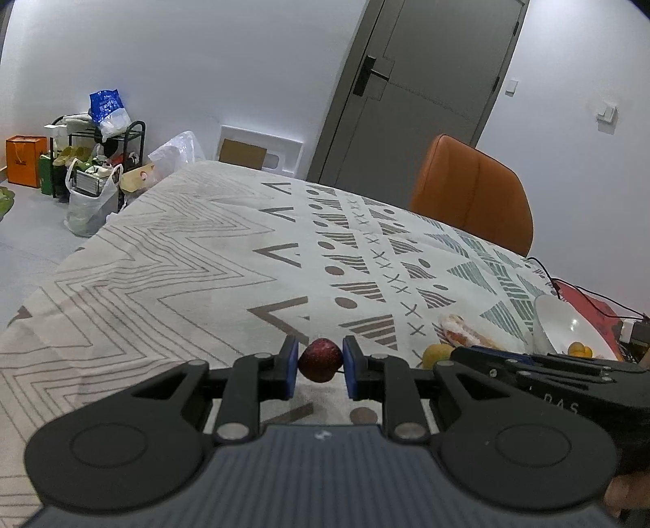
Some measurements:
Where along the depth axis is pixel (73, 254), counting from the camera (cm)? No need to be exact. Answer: ~19 cm.
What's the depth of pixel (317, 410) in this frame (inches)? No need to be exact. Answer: ~6 in.
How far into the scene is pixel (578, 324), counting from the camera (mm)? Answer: ~319 mm.
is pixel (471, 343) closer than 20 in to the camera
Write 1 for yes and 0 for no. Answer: 1
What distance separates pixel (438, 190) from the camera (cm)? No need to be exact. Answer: ~68 cm.
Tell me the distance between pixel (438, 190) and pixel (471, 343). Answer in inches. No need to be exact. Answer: ~21 in.
